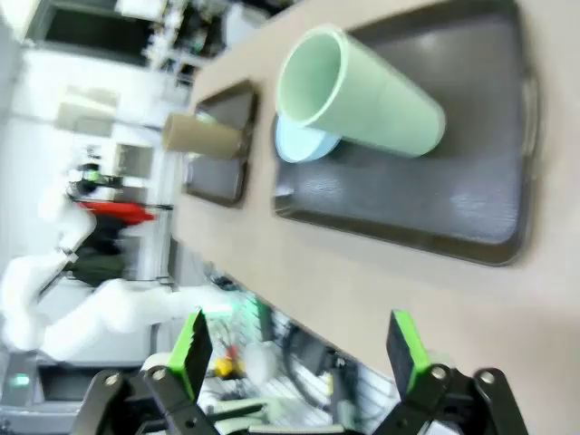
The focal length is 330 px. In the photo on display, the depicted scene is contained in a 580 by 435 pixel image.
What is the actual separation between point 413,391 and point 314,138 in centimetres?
35.4

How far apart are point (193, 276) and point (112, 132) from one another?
2244 millimetres

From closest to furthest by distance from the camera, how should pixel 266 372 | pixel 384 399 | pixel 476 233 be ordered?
pixel 476 233, pixel 384 399, pixel 266 372

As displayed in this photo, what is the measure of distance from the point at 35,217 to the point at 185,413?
472.8 centimetres

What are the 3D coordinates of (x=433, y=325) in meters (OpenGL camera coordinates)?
(0.147, -0.106, -0.315)

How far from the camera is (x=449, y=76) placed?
307 millimetres

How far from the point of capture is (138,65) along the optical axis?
372.4cm

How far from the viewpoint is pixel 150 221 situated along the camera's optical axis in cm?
413.1

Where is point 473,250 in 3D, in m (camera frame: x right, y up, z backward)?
(0.166, -0.024, -0.273)

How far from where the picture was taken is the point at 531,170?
237 mm

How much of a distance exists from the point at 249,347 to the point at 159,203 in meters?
3.861

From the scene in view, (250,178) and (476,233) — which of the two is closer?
(476,233)

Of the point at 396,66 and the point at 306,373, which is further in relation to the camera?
the point at 306,373

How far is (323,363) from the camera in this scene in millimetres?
642

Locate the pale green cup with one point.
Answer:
[362, 91]

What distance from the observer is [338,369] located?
0.571 metres

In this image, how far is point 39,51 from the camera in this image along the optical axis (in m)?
2.966

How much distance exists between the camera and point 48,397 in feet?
9.240
